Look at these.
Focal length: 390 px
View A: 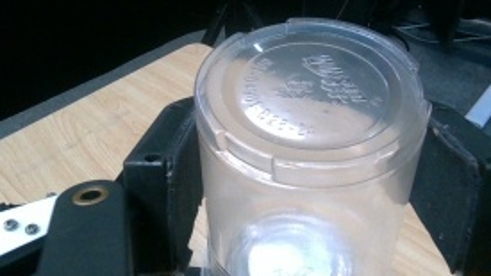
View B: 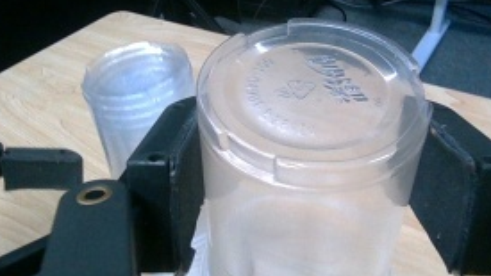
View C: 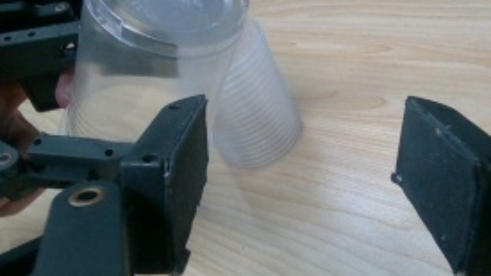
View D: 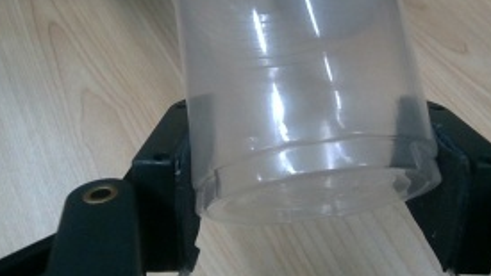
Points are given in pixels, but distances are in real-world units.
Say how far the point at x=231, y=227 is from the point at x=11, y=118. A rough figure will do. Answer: They're about 0.14 m apart.
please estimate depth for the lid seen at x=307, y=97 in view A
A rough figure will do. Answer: 0.08 m.
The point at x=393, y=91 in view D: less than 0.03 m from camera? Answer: no
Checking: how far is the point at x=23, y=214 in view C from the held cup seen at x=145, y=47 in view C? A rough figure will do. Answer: 0.32 m
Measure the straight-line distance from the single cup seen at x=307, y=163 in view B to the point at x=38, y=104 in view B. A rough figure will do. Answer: Roughly 0.50 m.
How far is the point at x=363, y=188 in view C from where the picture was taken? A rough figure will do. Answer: About 0.25 m.
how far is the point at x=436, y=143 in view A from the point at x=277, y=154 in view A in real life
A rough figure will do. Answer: 0.04 m or so.
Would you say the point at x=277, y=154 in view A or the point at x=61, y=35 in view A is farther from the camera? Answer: The point at x=61, y=35 in view A is further away.
